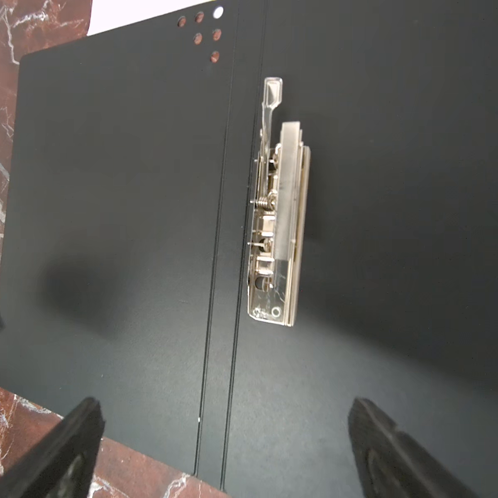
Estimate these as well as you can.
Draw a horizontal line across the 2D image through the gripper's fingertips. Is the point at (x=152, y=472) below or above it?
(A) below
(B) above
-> A
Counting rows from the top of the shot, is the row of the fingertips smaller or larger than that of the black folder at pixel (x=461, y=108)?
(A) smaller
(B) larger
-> B
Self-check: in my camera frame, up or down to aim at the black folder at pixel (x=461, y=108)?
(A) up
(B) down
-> A
